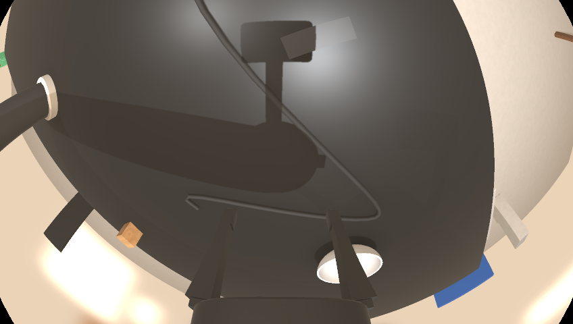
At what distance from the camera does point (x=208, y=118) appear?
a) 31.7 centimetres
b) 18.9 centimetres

b

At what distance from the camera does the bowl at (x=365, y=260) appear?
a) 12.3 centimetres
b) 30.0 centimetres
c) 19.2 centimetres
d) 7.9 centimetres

b

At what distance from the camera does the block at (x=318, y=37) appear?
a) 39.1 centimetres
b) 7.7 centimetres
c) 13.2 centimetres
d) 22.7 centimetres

c

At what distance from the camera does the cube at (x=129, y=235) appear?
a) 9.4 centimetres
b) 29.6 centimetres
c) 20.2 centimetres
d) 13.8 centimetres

b

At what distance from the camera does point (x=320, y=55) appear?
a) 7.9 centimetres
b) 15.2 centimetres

b

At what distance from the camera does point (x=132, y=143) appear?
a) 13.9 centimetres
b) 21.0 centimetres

b

